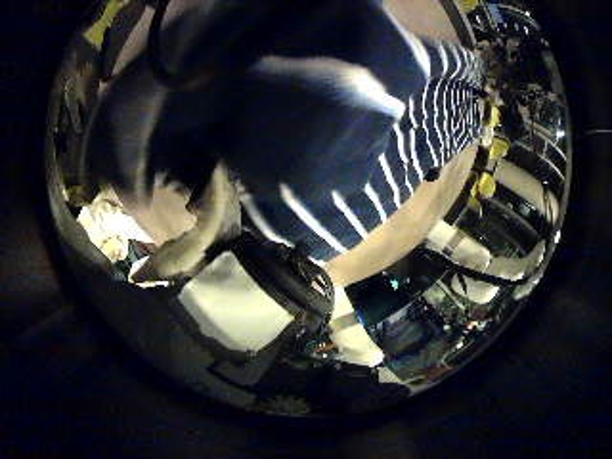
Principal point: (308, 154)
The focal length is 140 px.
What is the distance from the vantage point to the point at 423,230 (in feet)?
0.98

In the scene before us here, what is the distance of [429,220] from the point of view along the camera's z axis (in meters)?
0.29

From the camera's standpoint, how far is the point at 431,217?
0.29 m

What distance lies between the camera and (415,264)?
40.4 centimetres

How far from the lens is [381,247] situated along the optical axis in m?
0.25

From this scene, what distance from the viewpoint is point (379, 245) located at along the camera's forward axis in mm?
242

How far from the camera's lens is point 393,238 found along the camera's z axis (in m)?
0.25
